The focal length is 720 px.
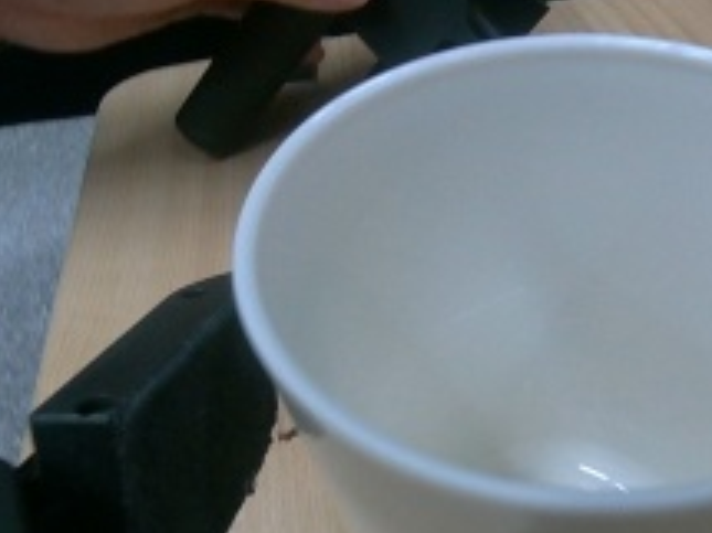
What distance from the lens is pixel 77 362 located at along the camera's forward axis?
215 millimetres

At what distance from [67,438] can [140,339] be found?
15 mm

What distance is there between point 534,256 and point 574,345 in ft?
0.07

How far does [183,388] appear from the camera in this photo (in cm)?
7.5

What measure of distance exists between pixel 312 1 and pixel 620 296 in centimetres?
13.3

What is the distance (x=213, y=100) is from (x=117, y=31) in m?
0.04

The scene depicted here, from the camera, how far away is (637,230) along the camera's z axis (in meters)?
0.10

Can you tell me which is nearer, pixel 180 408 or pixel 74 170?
pixel 180 408

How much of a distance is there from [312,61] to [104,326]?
5.21 inches

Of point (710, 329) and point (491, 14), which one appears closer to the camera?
point (710, 329)

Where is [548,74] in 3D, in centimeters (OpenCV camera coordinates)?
(2.5, -2.5, 9.2)

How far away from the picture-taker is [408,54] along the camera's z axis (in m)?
0.21

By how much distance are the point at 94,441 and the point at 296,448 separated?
11.7cm

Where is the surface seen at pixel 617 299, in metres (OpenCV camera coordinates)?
(0.043, 0.005, 0.114)

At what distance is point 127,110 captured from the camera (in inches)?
12.45

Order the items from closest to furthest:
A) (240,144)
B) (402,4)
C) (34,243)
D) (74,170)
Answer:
(402,4), (240,144), (34,243), (74,170)

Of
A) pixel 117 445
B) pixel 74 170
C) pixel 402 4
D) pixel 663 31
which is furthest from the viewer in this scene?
pixel 74 170

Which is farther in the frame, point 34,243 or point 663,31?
point 34,243

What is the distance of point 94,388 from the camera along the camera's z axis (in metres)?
0.07

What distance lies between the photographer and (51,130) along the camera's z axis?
1571 millimetres

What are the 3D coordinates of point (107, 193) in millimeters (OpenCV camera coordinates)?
(-86, -26, 275)

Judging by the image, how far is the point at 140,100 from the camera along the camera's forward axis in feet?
1.05

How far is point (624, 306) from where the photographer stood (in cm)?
11.4
